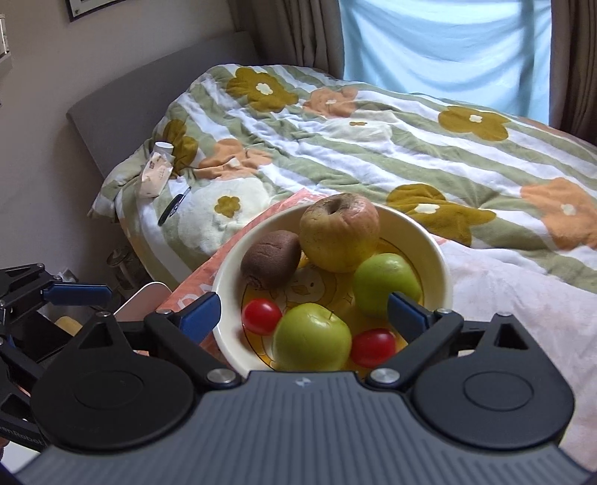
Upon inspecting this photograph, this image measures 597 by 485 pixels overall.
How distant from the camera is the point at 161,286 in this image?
0.255 metres

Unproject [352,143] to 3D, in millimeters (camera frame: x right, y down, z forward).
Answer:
(158, -268, 826)

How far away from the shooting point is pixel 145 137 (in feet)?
3.268

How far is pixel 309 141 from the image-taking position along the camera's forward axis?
0.877 metres

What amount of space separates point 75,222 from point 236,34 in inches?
49.71

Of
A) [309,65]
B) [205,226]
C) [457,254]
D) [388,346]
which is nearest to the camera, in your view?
[388,346]

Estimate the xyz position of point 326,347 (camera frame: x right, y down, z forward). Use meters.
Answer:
(0.015, 0.071, 0.156)

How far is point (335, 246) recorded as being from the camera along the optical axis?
218 millimetres

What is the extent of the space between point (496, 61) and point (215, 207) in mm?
1364

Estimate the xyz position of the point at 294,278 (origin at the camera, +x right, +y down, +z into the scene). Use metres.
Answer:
(-0.006, 0.046, 0.259)

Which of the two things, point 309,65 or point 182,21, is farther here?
point 309,65

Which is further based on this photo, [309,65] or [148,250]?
[309,65]

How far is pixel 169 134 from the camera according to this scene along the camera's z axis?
927 millimetres

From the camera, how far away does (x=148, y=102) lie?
3.193 ft

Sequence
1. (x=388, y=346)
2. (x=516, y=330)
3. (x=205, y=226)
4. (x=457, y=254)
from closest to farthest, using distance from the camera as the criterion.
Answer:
(x=516, y=330) → (x=388, y=346) → (x=457, y=254) → (x=205, y=226)

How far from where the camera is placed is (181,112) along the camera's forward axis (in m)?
0.937

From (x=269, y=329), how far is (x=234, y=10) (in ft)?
5.713

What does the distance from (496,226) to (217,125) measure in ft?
3.080

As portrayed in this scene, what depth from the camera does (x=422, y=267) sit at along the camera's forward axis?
0.222 metres

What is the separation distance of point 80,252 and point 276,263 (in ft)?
3.830

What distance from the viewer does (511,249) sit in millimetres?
432

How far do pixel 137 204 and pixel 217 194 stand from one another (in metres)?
0.340

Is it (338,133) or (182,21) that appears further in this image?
(182,21)
